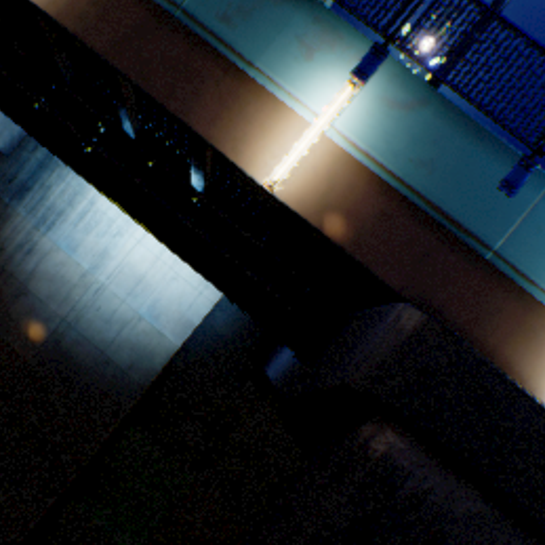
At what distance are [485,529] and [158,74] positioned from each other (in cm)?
751

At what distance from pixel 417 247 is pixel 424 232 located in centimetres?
22

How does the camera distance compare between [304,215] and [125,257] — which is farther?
[125,257]

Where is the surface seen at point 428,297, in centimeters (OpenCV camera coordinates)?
(209, 36, 981)

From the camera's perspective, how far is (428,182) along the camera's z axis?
9.86 m

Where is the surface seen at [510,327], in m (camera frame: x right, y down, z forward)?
(3.17, 0.76, 9.86)

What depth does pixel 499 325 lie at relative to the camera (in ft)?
32.3

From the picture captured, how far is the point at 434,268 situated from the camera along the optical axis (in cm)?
984

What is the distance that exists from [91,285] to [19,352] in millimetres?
2769

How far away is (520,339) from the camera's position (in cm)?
987

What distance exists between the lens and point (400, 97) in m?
9.90

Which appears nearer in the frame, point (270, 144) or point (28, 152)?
point (270, 144)

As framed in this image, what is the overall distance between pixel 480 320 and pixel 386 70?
3.73 metres

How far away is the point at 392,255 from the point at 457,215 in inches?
40.5

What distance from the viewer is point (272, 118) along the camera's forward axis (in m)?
9.80

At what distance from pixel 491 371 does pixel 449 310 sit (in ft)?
3.78

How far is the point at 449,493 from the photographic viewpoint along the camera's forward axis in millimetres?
8935

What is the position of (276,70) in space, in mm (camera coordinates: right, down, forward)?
(8, -2877, 9804)

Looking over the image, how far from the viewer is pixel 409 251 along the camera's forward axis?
32.3ft

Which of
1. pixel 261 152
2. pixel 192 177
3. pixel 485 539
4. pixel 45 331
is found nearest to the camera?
pixel 485 539

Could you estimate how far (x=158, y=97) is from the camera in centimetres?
971

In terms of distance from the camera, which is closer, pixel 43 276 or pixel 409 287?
pixel 409 287

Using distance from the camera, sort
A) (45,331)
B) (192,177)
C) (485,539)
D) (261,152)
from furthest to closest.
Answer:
(45,331), (192,177), (261,152), (485,539)
